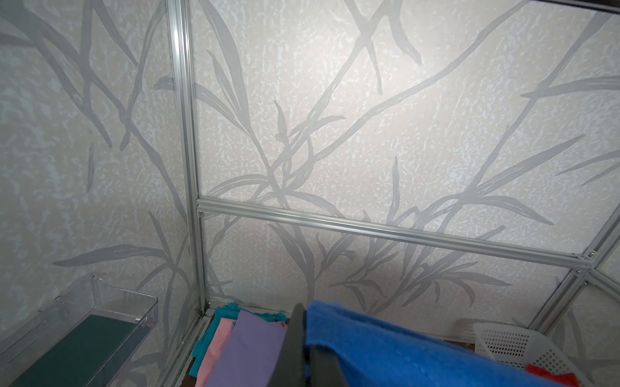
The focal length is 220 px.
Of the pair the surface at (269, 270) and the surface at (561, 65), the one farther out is the surface at (269, 270).
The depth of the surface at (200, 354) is 624 mm.
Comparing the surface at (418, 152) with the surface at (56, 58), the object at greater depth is the surface at (418, 152).
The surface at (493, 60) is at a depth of 502 mm.
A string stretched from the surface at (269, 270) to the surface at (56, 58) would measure 668 mm.
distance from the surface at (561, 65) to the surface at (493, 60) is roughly 151 mm
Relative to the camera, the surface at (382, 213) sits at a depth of 666 mm.
